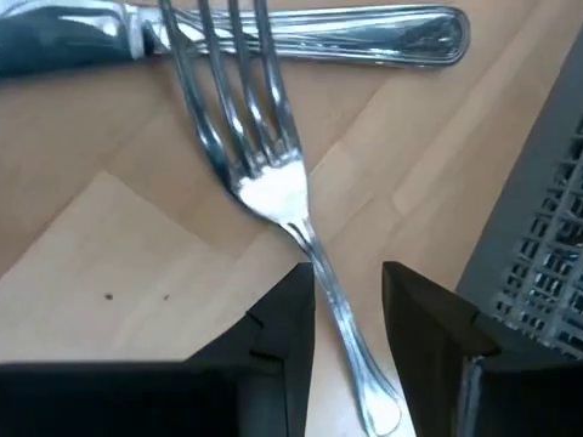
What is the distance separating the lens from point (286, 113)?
11.7cm

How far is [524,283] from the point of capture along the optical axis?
0.510 ft

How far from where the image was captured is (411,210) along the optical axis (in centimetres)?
15.5

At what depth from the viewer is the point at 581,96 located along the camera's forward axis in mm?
163

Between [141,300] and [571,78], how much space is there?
19.6 cm

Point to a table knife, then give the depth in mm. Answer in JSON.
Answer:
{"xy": [284, 30], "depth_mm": 111}

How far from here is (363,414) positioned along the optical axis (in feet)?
0.56

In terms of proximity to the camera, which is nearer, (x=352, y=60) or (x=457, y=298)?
(x=457, y=298)

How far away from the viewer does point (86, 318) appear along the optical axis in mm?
108

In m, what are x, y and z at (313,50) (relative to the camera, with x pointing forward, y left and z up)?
(0.115, -0.007, 0.049)

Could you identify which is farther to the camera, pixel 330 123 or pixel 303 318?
pixel 330 123

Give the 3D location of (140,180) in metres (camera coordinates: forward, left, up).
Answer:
(0.106, 0.040, 0.010)

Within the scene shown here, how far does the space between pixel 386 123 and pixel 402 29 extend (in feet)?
0.10

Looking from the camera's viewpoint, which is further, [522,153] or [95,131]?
[522,153]

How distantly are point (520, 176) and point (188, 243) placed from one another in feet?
0.48

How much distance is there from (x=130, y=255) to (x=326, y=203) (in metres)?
0.06

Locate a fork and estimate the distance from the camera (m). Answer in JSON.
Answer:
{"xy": [272, 182], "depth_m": 0.122}

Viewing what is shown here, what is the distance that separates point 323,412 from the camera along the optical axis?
16.0cm

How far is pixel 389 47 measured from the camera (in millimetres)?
126
